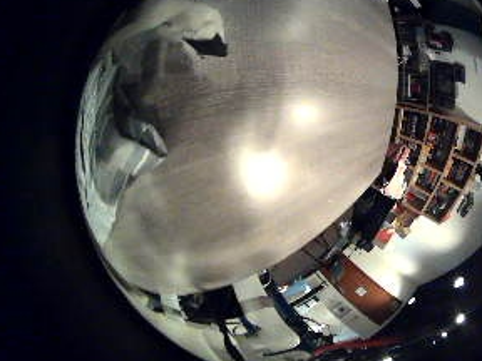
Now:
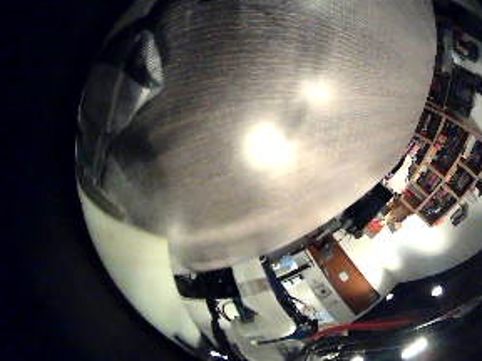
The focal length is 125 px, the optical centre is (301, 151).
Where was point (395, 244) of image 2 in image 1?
[407, 249]
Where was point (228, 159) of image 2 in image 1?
[212, 199]
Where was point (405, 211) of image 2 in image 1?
[411, 214]
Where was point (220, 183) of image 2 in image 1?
[210, 215]
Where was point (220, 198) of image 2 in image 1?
[211, 225]
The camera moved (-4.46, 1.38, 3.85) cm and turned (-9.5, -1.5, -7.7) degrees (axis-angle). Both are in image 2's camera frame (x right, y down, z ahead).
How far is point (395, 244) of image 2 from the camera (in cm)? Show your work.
Match in image 1: (407, 249)
Lens distortion: too large to triangulate
Depth by eye ≈ 207.4 cm
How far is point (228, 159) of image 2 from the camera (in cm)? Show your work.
Match in image 1: (212, 199)
Lens distortion: too large to triangulate
Depth by eye ≈ 8.2 cm
